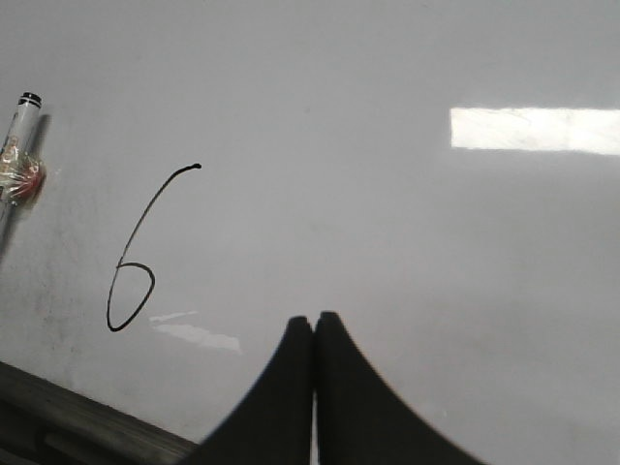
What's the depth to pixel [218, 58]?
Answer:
14.1 inches
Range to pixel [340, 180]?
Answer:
11.0 inches
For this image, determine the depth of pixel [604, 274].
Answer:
8.3 inches
